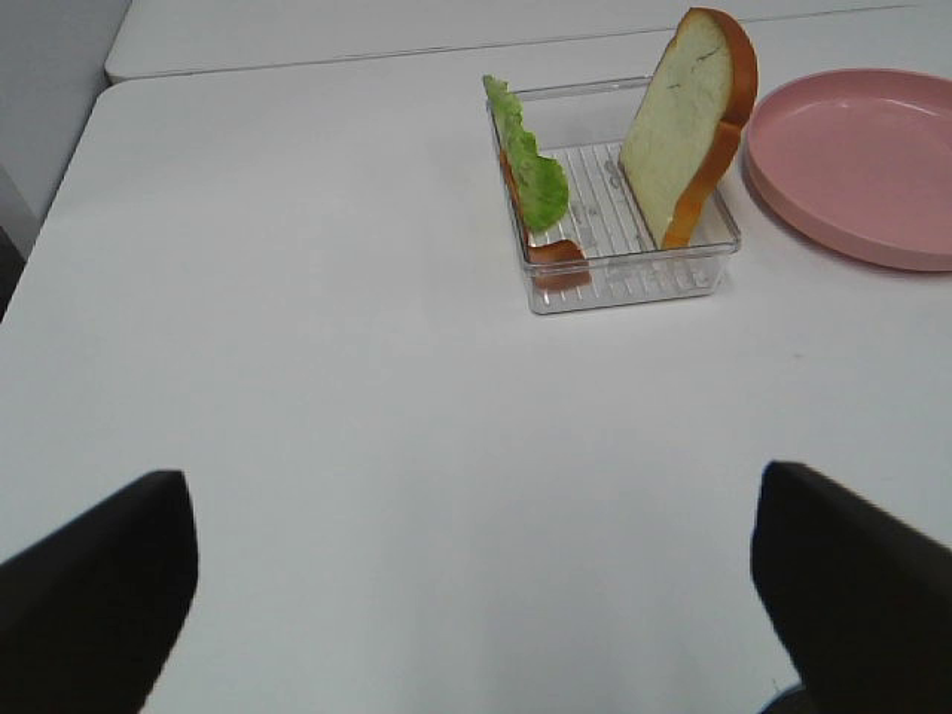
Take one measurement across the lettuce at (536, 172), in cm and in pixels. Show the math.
Real size ≈ 9.1 cm
Opposite edges: (512, 94), (552, 223)
Size in pixels = √((552 − 512)² + (223 − 94)²) = 135 px
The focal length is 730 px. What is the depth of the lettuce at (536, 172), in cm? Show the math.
Distance from the camera = focal length × real size / size in pixels = 730 × 9.1 / 135 = 49.2 cm
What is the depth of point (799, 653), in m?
0.108
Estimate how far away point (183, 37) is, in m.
0.728
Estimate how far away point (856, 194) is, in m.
0.528
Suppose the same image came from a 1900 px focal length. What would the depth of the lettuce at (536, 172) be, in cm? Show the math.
Distance from the camera = focal length × real size / size in pixels = 1900 × 9.1 / 135 = 128.1 cm
